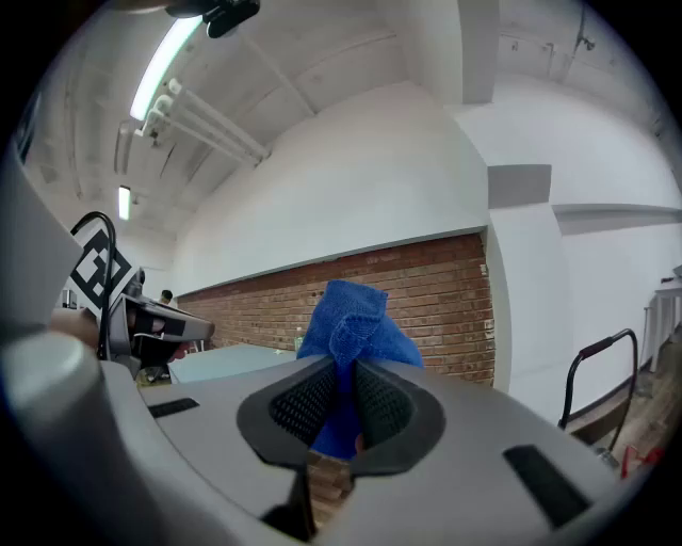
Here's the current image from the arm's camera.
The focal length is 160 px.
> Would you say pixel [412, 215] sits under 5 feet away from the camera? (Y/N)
Y
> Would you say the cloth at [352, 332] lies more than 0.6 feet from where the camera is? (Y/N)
N
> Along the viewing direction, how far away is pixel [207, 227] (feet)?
6.5 feet
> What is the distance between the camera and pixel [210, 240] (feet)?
6.1 feet
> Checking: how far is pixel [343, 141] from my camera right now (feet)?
3.6 feet
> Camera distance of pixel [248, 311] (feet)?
4.9 feet
